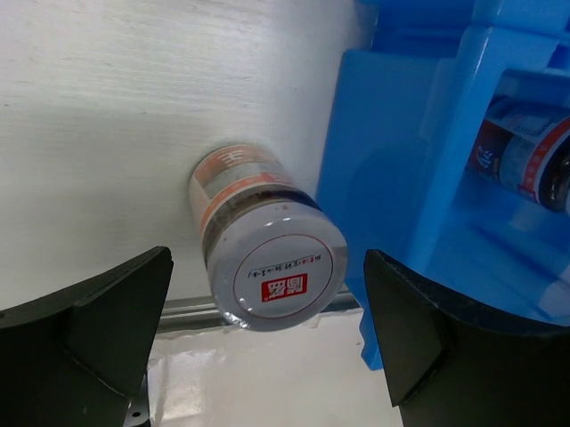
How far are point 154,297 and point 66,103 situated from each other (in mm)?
113

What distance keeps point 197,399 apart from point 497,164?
0.301 m

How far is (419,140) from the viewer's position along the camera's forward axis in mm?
133

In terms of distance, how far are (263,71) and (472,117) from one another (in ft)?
0.390

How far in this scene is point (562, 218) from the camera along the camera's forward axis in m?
0.283

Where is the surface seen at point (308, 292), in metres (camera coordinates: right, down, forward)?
(0.013, 0.033, 0.155)

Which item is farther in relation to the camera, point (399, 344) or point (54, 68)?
point (54, 68)

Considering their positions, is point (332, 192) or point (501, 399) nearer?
point (501, 399)

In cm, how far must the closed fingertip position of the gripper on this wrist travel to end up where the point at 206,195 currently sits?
4.6

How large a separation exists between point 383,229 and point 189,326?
17.5 centimetres

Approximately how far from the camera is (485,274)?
0.247m

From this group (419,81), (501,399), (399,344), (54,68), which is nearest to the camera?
(501,399)

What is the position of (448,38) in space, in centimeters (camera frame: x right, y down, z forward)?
(6.5, -6.8, 13.2)

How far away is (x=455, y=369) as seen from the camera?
2.80 inches

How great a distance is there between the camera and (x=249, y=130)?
0.209 metres

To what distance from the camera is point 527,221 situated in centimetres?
30.8

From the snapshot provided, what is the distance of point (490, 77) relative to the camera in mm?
111

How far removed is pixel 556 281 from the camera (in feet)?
0.828

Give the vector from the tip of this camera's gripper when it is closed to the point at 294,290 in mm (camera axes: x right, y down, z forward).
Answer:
(12, 15, 2)

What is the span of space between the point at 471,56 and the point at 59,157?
0.192 m

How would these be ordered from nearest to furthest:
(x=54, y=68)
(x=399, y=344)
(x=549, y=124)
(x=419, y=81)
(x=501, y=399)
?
(x=501, y=399) → (x=399, y=344) → (x=419, y=81) → (x=54, y=68) → (x=549, y=124)

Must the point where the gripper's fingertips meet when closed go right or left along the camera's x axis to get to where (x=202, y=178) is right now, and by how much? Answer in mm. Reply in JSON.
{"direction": "left", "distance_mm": 35}

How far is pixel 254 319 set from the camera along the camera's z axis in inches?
5.98

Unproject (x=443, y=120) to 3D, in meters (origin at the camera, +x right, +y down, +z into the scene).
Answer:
(0.057, -0.033, 0.119)

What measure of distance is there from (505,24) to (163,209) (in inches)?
7.31

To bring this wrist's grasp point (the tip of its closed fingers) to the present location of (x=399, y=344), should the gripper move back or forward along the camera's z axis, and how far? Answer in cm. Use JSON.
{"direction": "back", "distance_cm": 4.4}

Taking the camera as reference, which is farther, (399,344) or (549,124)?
(549,124)
